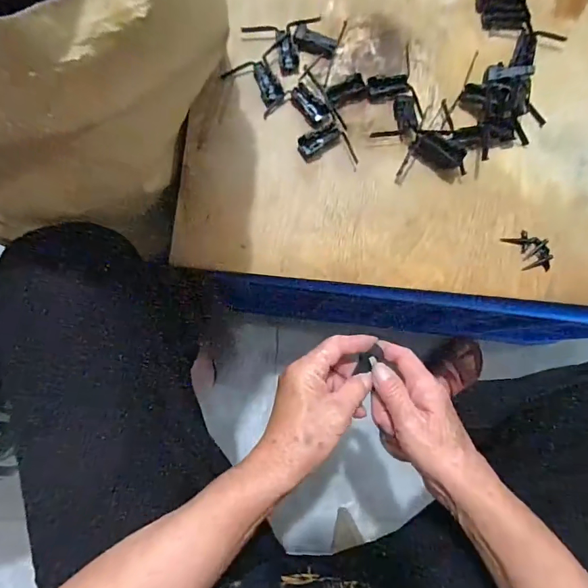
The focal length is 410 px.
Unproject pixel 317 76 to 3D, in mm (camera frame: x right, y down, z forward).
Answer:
(26, -235, 441)

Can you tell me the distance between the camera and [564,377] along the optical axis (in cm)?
39.4

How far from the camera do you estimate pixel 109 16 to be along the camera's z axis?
0.160 meters

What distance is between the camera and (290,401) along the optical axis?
0.316 meters

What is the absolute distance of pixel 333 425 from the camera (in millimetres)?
308

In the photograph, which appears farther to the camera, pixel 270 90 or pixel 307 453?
pixel 270 90

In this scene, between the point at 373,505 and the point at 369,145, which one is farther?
the point at 373,505

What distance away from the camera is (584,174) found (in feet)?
1.485

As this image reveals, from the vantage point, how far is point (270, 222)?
1.370 ft

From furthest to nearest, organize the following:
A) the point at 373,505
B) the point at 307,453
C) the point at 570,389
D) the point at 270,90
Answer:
1. the point at 373,505
2. the point at 270,90
3. the point at 570,389
4. the point at 307,453

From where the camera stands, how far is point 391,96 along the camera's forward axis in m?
0.438

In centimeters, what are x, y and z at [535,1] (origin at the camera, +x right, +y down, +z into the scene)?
(28.0, -33.9, 47.4)

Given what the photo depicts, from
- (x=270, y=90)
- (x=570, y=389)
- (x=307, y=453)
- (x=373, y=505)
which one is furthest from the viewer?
(x=373, y=505)

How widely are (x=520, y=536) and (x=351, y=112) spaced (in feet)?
1.324

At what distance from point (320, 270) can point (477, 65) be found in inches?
11.54

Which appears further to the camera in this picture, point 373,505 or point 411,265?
point 373,505

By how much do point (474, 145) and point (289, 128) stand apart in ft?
0.649

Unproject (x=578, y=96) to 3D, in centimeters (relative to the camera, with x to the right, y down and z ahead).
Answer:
(32.0, -22.2, 46.0)

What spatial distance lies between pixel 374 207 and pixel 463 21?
24.5 centimetres

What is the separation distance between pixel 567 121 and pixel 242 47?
0.366 metres

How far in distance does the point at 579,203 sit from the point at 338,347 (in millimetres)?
326

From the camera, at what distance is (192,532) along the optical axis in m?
0.281

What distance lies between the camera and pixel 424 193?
43.5cm
